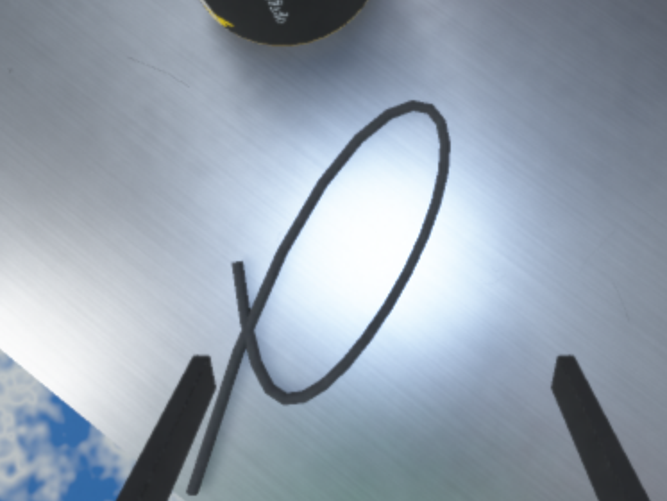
[request] How far away does the spot at pixel (657, 412) sit from the point where this was shot (metres)? Reply in plain English.
[reply] Maybe 0.140 m.
[request] How far away does the spot at pixel (197, 330) sit from the point where this was shot (metres)? Reply in plain English.
[reply] Maybe 0.159 m.
[request] How far away does the spot at pixel (478, 108) sit from the point where this was shot (metres)? Reply in plain English.
[reply] Maybe 0.146 m.
[request] How far away does the spot at pixel (390, 156) sit from the point where this was shot (metres)? Reply in plain English.
[reply] Maybe 0.150 m.
